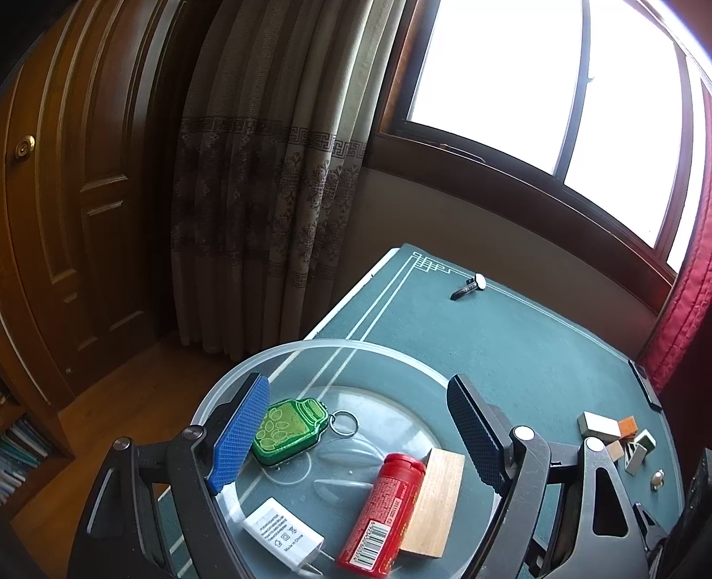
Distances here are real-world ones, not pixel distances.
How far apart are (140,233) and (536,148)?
135.2cm

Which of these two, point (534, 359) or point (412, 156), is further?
point (412, 156)

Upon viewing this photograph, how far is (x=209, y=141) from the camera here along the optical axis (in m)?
0.600

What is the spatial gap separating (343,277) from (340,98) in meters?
0.573

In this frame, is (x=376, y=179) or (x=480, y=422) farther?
(x=376, y=179)

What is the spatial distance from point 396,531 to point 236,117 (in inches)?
33.97

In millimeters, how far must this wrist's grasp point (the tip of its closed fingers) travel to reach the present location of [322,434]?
102

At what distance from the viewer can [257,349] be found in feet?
3.353

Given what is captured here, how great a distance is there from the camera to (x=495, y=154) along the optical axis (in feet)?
2.102

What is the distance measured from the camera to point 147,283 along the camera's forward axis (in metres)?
0.869

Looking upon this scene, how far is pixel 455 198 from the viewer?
0.672m

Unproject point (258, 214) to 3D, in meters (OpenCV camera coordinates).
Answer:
(-0.294, -0.262, 0.759)

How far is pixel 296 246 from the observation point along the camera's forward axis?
77.0cm

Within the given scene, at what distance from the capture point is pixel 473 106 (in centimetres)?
61.6

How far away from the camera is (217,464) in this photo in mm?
61

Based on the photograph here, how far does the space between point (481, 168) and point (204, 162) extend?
2.529 feet

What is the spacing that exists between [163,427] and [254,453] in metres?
0.939

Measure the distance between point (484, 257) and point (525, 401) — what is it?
0.516 metres

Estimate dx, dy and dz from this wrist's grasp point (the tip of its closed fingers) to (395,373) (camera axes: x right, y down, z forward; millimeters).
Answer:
(38, 34, 121)

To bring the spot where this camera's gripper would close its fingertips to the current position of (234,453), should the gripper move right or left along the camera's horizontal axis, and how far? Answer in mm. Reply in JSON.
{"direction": "left", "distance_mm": 39}

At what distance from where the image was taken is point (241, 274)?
84.8 cm

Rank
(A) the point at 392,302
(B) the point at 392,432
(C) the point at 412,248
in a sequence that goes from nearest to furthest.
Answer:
(B) the point at 392,432 → (A) the point at 392,302 → (C) the point at 412,248

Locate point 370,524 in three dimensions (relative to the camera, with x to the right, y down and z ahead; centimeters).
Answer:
(0.8, 13.2, 12.2)

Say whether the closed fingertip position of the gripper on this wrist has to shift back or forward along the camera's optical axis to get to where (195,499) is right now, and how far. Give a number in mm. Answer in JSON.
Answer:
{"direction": "back", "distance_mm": 87}

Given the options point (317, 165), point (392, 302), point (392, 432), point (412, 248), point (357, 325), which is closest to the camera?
point (392, 432)

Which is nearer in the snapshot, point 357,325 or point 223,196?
point 357,325

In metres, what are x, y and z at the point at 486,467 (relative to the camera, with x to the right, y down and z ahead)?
(0.042, 0.053, 0.069)
